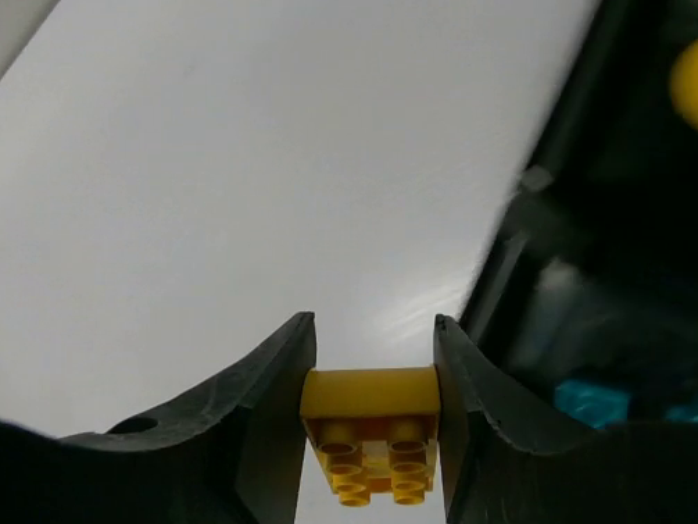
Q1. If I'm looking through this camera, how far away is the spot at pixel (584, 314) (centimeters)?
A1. 28.6 centimeters.

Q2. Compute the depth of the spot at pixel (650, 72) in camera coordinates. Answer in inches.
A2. 9.3 inches.

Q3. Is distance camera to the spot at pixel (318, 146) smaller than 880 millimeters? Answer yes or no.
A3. Yes.

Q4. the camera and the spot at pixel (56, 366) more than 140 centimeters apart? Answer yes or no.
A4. No.

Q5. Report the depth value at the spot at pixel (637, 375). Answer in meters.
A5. 0.275 meters.

